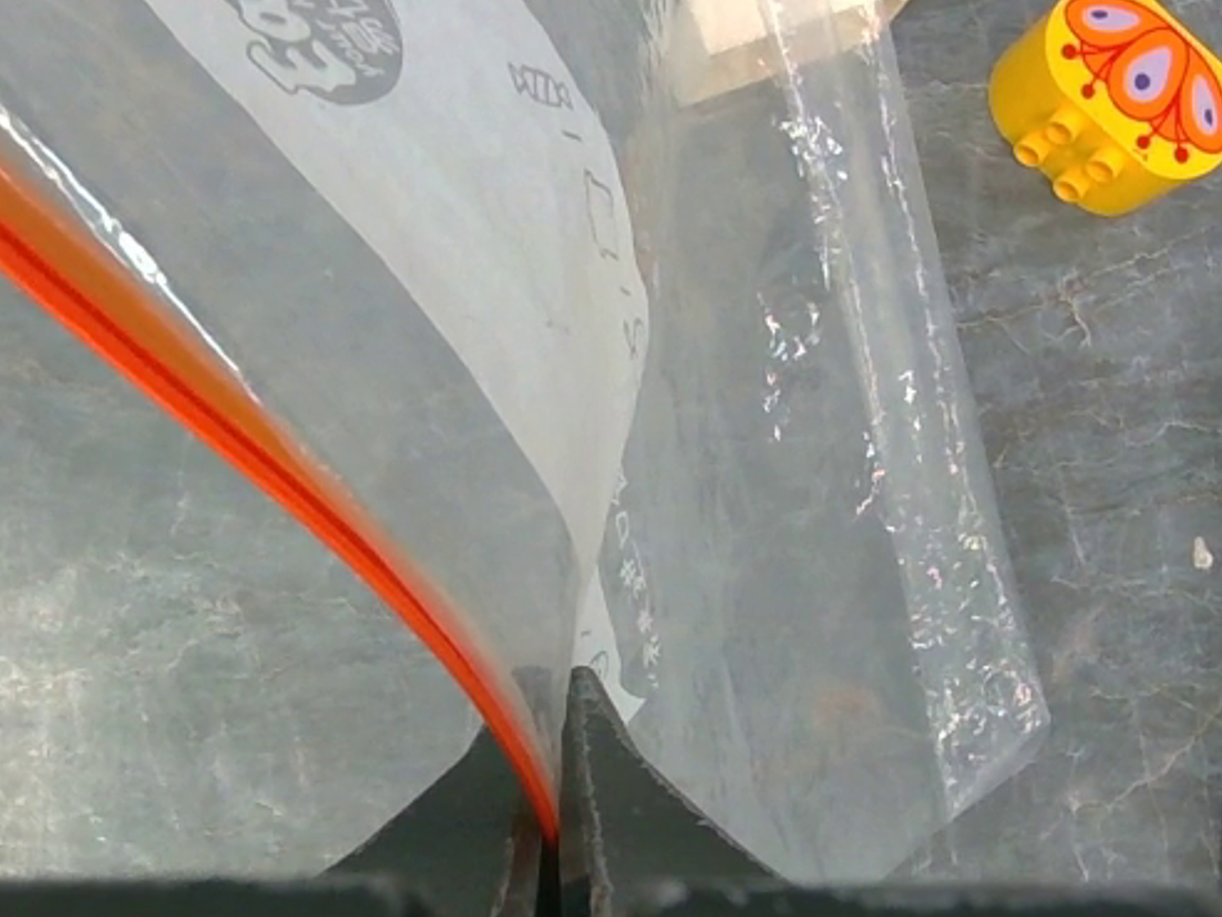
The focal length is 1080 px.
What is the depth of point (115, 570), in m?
0.285
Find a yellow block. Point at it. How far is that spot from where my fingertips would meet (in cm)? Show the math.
Where the fingertips would meet: at (554, 686), depth ≈ 15.0 cm
Yellow block: at (1116, 103), depth ≈ 29.1 cm
Ahead = object depth − fingertip depth = 29.1 − 15.0 = 14.1 cm
Right of the fingertips ≈ 15.2 cm
Down from the fingertips ≈ -14.3 cm
Total distance = √(ahead² + right² + down²) = √(14.1² + 15.2² + (-14.3)²) = 25.2 cm
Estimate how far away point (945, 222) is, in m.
0.317
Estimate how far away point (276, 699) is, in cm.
29.0
